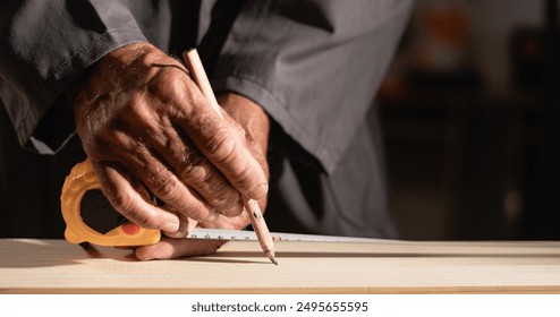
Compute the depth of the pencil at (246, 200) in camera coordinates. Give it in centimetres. 89.8
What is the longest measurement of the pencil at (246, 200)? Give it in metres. 0.165
